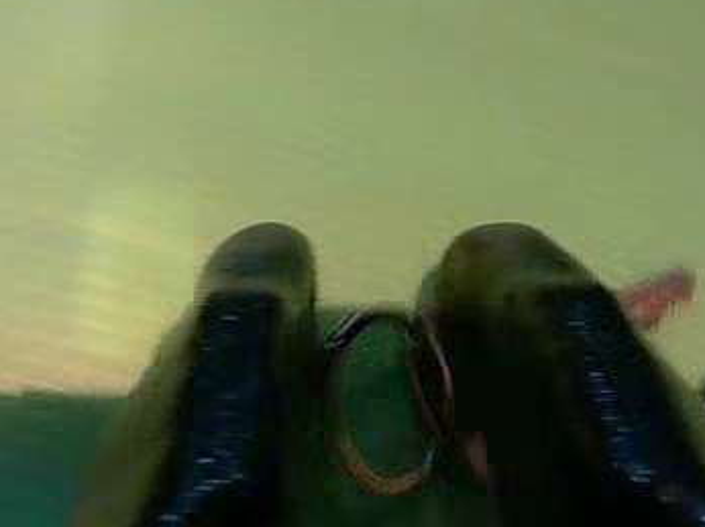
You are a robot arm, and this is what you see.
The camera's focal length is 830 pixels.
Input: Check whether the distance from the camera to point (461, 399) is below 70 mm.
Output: Nope
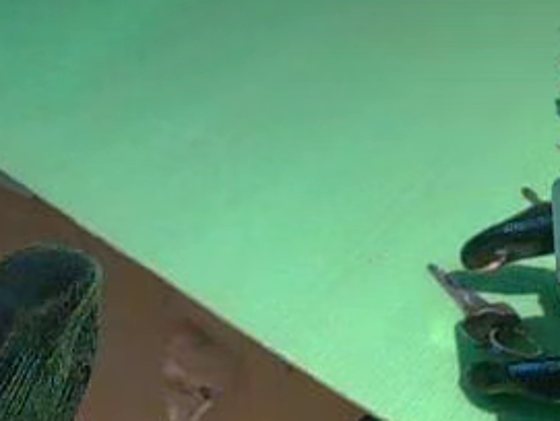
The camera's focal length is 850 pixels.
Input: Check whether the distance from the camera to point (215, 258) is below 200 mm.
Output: Nope
